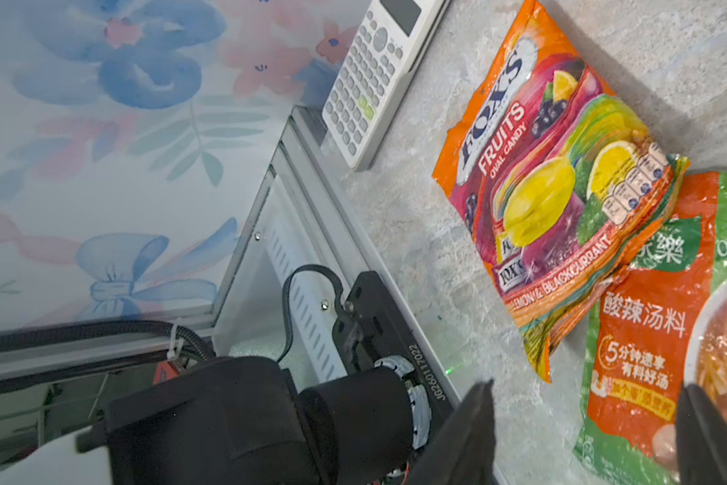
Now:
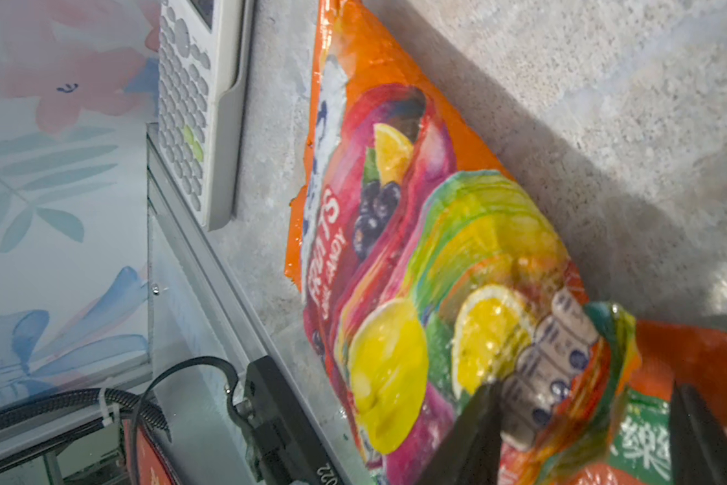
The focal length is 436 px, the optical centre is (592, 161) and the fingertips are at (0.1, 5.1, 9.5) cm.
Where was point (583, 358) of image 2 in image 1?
[660, 172]
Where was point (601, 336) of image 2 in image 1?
[670, 163]
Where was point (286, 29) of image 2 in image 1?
[461, 39]
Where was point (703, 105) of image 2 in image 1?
[716, 74]
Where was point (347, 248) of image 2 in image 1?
[527, 132]
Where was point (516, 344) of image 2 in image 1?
[627, 166]
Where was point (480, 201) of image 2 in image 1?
[615, 106]
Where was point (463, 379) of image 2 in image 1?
[594, 187]
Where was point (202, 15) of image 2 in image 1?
[402, 26]
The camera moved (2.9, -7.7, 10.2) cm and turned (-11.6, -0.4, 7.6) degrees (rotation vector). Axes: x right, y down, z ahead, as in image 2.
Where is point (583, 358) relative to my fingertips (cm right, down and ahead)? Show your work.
Same point in image 1: (660, 172)
Lens distortion: small
Corrected for the turn = (660, 172) rotated by (11.6, 0.4, -7.6) degrees = (659, 74)
Parallax in y = 74 − 358 = -284 px
Pixels from centre = 74 − 161 = -87 px
Depth = (focal length × move down − pixels from centre × move ahead) / parallax = (436 × (-7.7) − (-87) × 10.2) / (-284) = (-3357.2 − (-887.4)) / (-284) = -2469.8 / (-284) = 8.7 cm
Right of the camera ≈ -0.2 cm
Down from the camera ≈ 3.7 cm
Offset = (right, down, depth) − fingertips = (-0.2, 3.7, 8.7) − (0.1, 5.1, 9.5) = (-0.3, -1.4, -0.8) cm
Between the fingers? maybe
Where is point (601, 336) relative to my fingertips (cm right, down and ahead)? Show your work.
Same point in image 1: (670, 163)
Lens distortion: small
Corrected for the turn = (670, 163) rotated by (11.6, 0.4, -7.6) degrees = (669, 63)
Parallax in y = 63 − 336 = -273 px
Pixels from centre = 63 − 161 = -98 px
Depth = (focal length × move down − pixels from centre × move ahead) / parallax = (436 × (-7.7) − (-98) × 10.2) / (-273) = (-3357.2 − (-999.6)) / (-273) = -2357.6 / (-273) = 8.6 cm
Right of the camera ≈ 0.2 cm
Down from the camera ≈ 3.2 cm
Offset = (right, down, depth) − fingertips = (0.2, 3.2, 8.6) − (0.1, 5.1, 9.5) = (0.1, -1.9, -0.9) cm
Between the fingers? no
